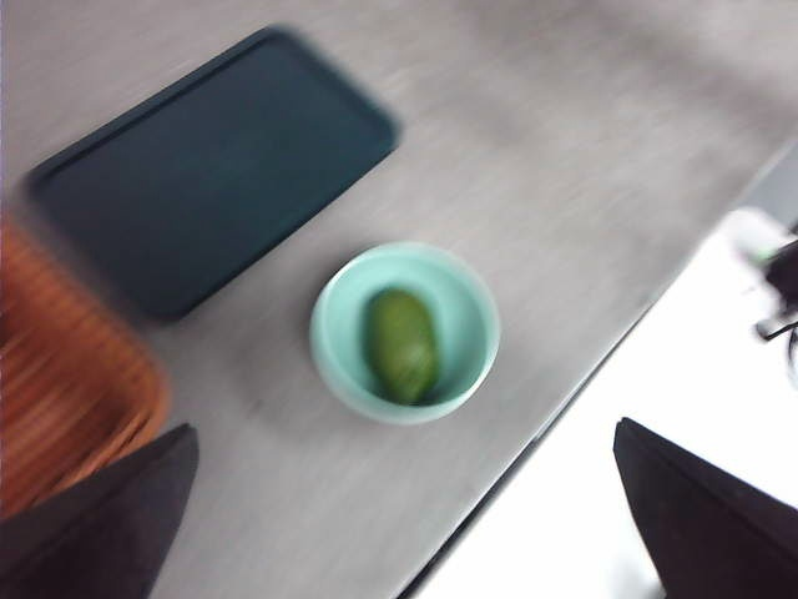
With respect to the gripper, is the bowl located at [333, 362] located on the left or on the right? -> left
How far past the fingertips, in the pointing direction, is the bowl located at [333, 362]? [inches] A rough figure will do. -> 9
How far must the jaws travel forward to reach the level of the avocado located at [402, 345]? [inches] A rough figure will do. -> 9
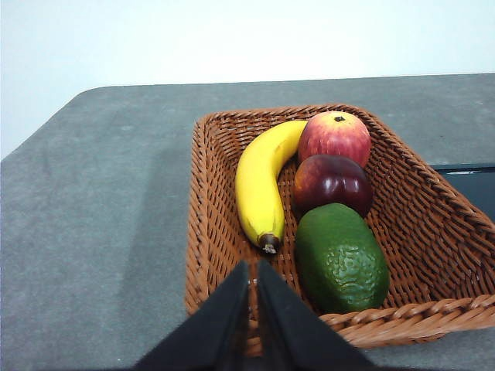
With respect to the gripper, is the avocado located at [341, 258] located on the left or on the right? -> right
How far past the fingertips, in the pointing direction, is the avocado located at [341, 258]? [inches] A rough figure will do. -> 3
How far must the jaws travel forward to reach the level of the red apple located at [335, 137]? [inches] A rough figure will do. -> 8
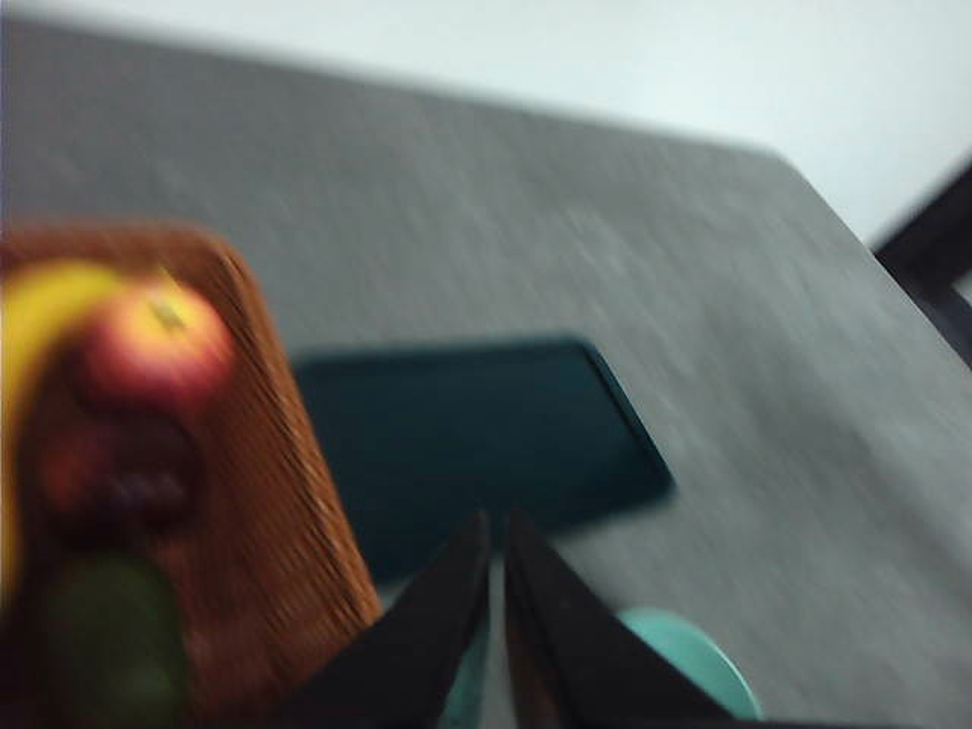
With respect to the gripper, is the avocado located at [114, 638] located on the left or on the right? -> left
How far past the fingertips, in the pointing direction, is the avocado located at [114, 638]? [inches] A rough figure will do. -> 4
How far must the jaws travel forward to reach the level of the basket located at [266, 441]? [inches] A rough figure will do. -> 9
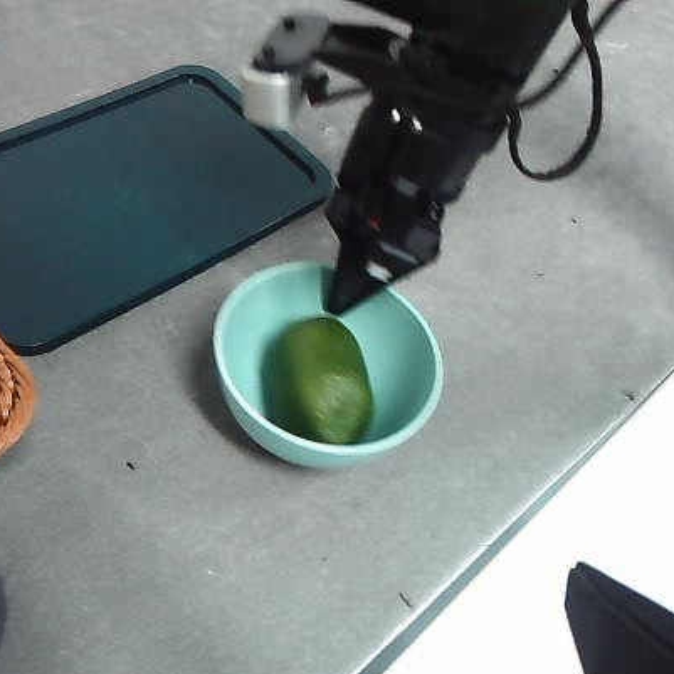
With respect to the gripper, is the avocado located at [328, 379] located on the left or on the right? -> right
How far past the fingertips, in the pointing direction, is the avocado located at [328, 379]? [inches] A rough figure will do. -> 11
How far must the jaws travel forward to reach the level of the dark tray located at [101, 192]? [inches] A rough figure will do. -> 16
